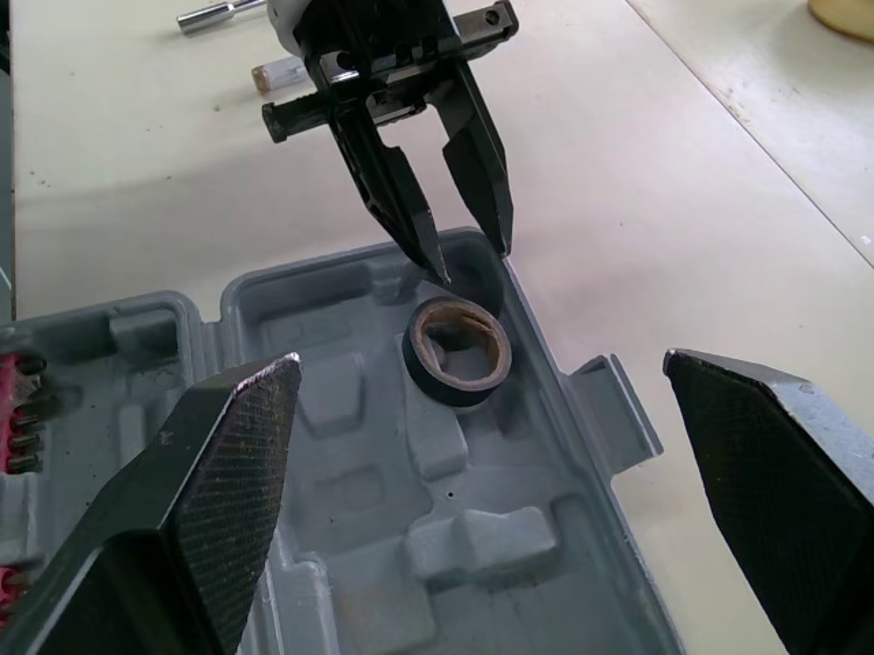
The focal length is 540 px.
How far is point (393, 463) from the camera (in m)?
0.20
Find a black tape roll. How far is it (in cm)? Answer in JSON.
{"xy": [459, 314], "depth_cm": 21.6}
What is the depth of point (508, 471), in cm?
19.9
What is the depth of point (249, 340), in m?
0.22
